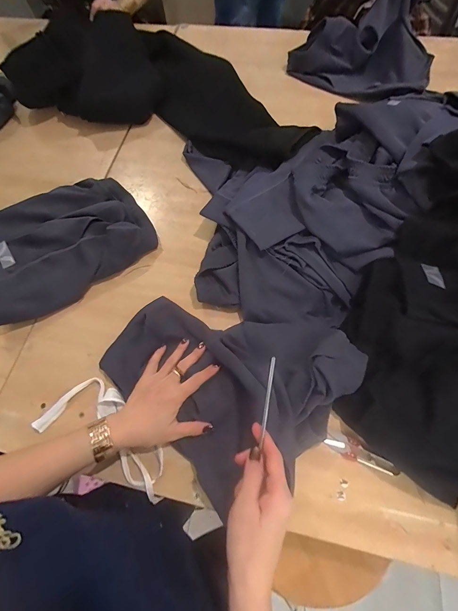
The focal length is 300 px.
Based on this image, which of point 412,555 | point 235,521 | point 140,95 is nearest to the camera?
point 235,521

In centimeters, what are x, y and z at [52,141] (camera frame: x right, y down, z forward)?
(-43.4, -40.5, 67.0)

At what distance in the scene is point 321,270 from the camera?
1.580ft

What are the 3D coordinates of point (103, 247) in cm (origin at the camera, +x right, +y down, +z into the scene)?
(-23.2, -11.1, 53.2)

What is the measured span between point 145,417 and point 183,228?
350 mm

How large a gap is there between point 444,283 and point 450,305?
0.127 ft

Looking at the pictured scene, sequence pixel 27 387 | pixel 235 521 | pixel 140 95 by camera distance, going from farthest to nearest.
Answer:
pixel 140 95 > pixel 27 387 > pixel 235 521

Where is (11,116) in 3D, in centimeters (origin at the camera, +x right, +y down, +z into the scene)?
(-56.9, -49.7, 70.4)

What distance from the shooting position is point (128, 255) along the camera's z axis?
1.758 feet

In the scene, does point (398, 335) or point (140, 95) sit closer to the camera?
point (398, 335)

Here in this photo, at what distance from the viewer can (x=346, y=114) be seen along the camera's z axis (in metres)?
0.536

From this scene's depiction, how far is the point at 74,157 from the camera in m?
0.652

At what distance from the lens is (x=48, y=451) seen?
385mm

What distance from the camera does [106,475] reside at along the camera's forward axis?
453 millimetres

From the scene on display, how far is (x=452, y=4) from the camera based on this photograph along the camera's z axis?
868mm

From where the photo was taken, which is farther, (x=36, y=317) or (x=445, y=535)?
(x=36, y=317)

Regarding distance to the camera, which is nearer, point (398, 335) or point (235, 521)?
point (235, 521)

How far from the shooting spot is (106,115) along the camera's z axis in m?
0.790

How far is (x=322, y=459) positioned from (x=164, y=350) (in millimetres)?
279

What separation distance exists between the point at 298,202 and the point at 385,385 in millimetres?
314

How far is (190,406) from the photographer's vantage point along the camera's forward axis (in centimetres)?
45.8

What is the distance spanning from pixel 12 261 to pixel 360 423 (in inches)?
25.89

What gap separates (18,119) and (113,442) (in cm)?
82.0
